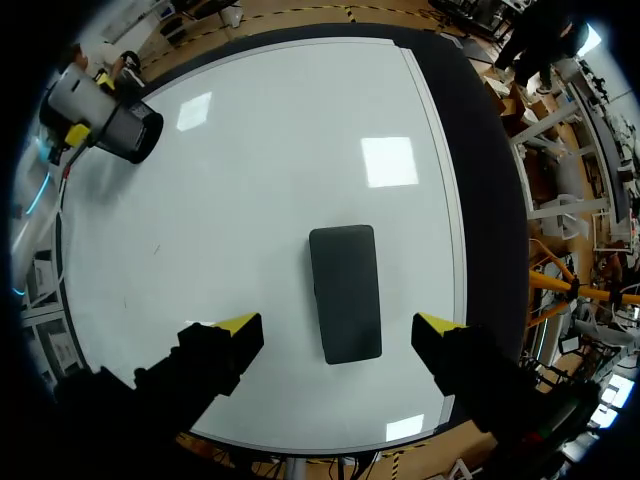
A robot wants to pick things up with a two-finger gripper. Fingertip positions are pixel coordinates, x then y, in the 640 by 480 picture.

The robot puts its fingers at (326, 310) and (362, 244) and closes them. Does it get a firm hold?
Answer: No

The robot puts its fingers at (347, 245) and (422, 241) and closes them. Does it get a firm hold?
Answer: No

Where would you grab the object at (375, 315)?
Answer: [[304, 294], [384, 286]]

